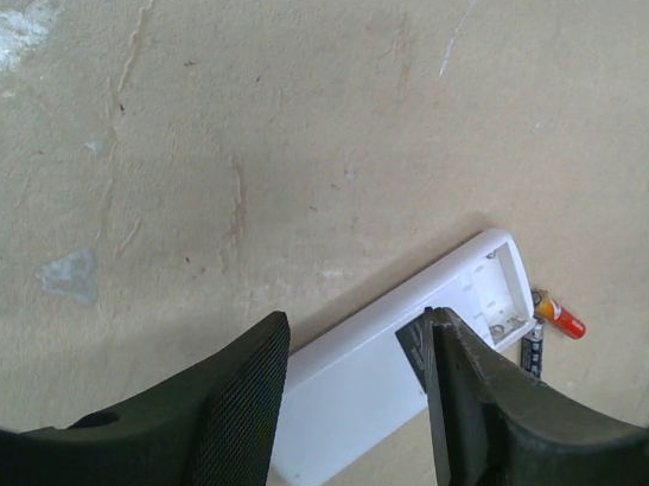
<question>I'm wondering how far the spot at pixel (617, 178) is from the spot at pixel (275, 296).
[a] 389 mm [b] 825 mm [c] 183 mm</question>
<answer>c</answer>
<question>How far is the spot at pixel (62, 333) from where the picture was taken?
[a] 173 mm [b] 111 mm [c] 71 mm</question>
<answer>a</answer>
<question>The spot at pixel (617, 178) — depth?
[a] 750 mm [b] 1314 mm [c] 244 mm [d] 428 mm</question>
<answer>c</answer>
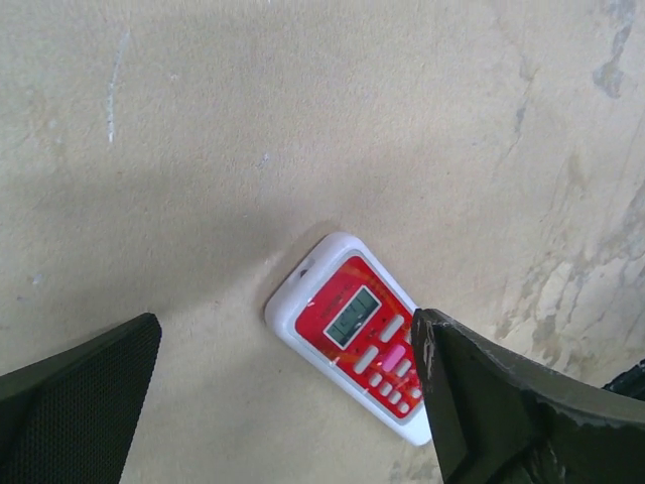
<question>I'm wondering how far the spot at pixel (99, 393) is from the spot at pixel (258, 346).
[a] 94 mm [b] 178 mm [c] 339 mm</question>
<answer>a</answer>
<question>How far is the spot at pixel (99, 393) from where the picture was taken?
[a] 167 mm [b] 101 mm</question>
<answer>b</answer>
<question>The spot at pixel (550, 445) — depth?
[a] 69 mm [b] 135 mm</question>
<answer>a</answer>
